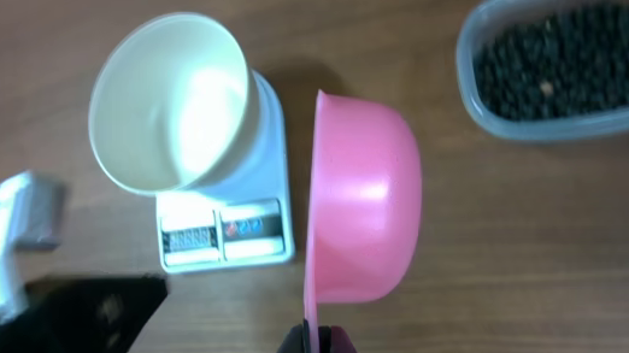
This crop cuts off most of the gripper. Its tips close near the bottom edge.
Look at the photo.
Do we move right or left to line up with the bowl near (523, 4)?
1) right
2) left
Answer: 1
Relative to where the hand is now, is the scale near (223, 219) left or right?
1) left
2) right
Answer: 1
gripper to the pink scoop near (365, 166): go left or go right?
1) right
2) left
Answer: 1
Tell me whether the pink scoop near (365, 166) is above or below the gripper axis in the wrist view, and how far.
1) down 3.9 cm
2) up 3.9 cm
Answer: 2
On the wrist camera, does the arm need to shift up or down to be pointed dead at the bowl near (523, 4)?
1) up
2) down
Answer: 1
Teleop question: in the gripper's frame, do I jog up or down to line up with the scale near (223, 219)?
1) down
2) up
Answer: 1
